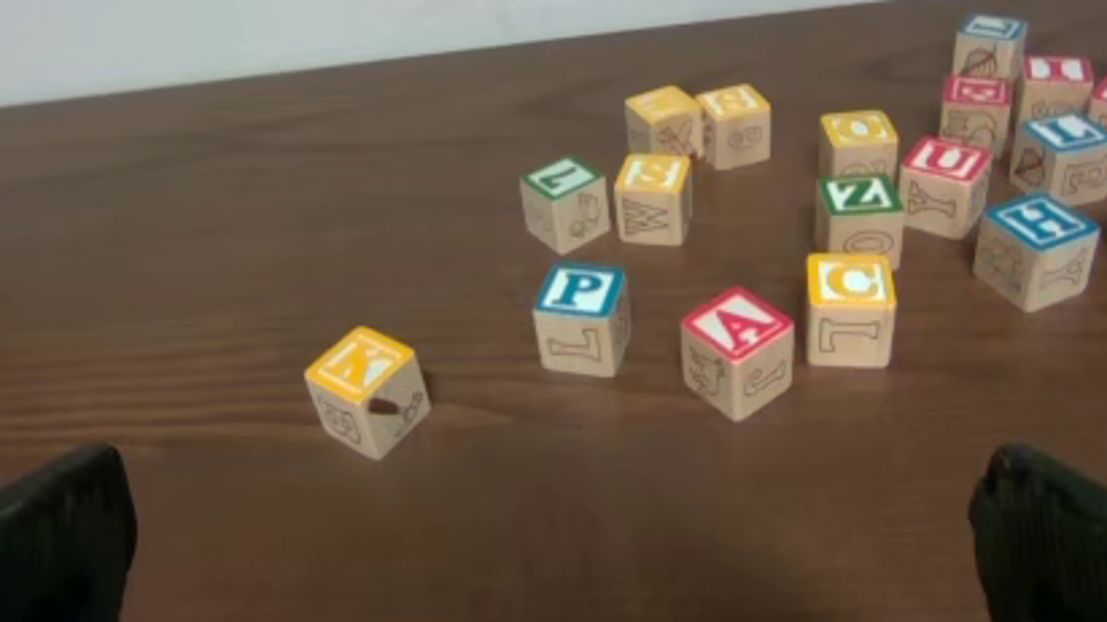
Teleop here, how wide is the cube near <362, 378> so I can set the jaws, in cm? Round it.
The cube near <362, 378>: about 4cm.
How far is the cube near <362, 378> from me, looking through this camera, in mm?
I'd say 308mm.
